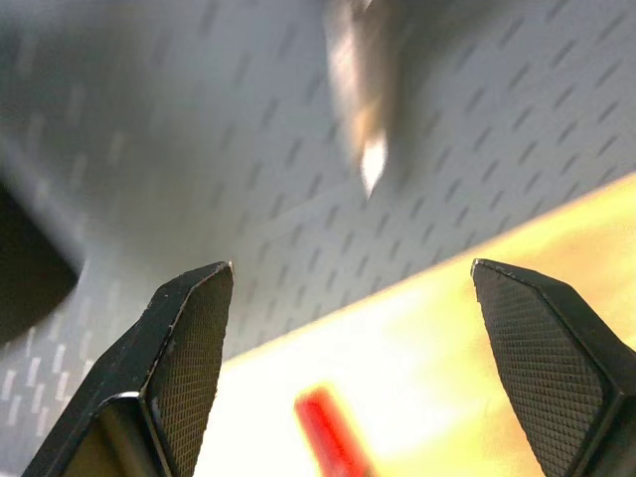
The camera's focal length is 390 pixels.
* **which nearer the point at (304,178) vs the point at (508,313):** the point at (508,313)
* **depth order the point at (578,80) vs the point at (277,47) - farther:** the point at (578,80)
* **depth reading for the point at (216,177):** 9.0 inches
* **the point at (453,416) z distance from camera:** 8.7 inches
